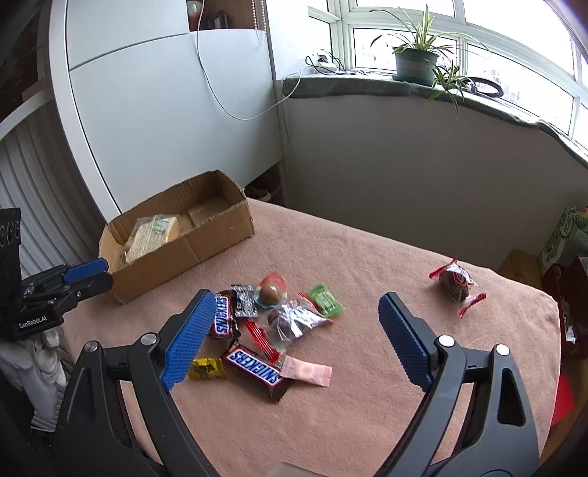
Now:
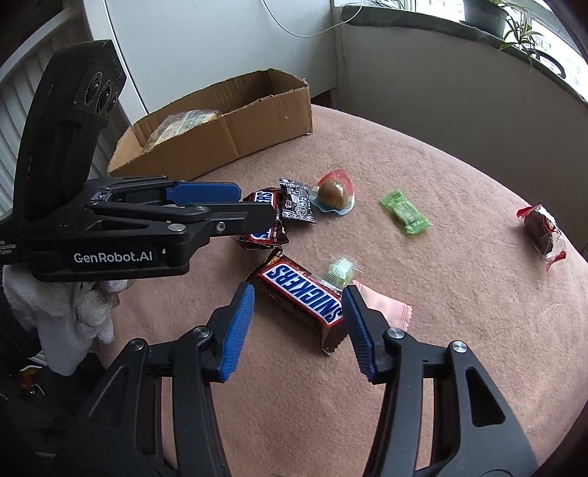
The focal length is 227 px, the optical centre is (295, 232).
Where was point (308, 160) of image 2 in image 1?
[252, 263]
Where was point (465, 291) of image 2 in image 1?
[376, 351]
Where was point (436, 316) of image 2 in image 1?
[351, 371]
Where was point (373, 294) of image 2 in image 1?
[300, 363]
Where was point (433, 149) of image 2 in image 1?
[355, 232]
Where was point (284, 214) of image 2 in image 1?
[236, 313]
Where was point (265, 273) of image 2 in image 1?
[228, 357]
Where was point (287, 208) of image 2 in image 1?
[238, 309]
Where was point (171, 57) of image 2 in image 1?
[133, 155]
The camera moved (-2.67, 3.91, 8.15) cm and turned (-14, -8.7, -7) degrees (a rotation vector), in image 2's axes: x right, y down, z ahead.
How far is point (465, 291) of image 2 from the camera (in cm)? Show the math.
In image 1: (376, 351)
Lens distortion: too large to triangulate
Depth ≈ 13.3 cm
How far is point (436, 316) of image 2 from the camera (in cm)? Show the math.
In image 1: (351, 371)
Lens distortion: too large to triangulate
Depth ≈ 12.9 cm
